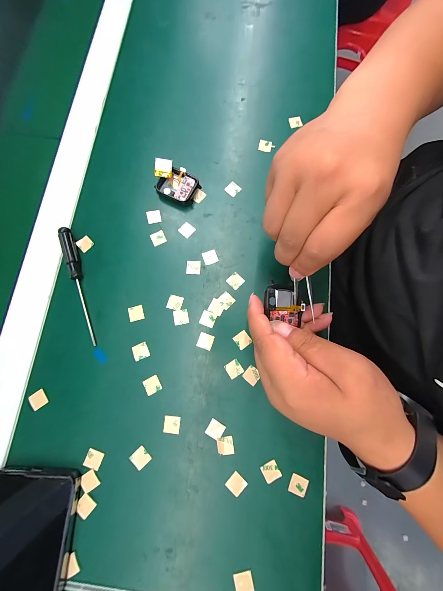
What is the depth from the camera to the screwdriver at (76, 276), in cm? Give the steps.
Opposite edges: (63, 227), (94, 347)
True span parallel to the image plane ≈ 13.1 cm
Apparent span = √((94 - 63)² + (347 - 227)²) = 124 px
Focal length ≈ 230 px
Depth = focal length × true span / apparent span = 230 × 13.1 / 124 = 24.3 cm
